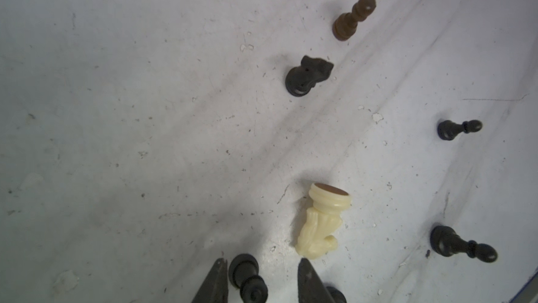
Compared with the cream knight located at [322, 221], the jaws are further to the left in the image.
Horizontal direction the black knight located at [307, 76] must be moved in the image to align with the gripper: left.
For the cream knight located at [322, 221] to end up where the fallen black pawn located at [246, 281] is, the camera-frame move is 4.2 centimetres left, 2.2 centimetres down and 1.7 centimetres back.
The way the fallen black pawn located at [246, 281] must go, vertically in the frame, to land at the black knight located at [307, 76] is up.
